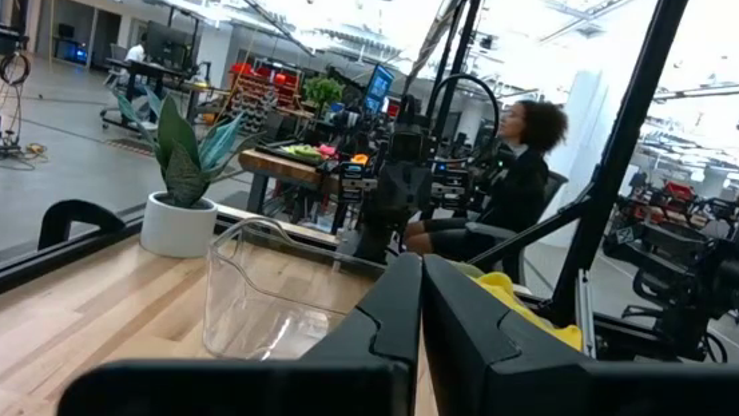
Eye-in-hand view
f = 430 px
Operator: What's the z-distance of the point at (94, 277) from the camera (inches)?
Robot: around 20.7 in
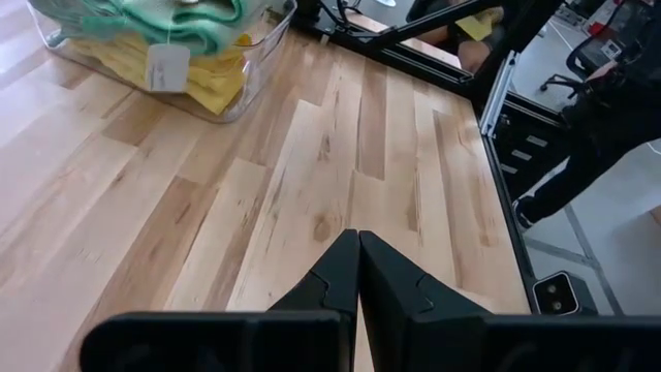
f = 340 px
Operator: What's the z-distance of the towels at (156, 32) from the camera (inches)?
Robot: around 12.5 in
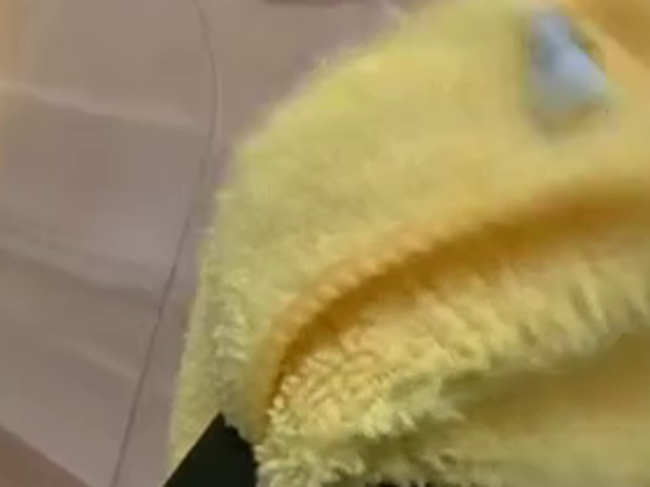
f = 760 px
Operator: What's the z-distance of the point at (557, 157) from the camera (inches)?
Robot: around 3.6 in
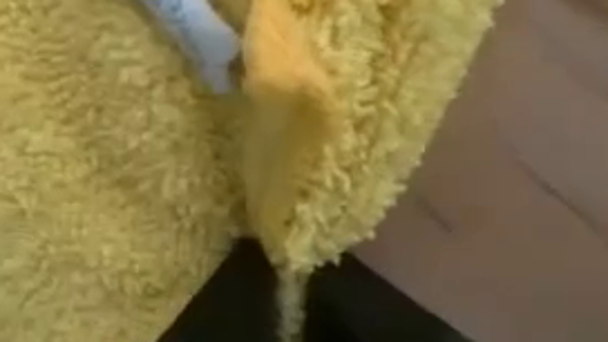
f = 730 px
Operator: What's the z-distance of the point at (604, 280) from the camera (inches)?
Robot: around 3.9 in
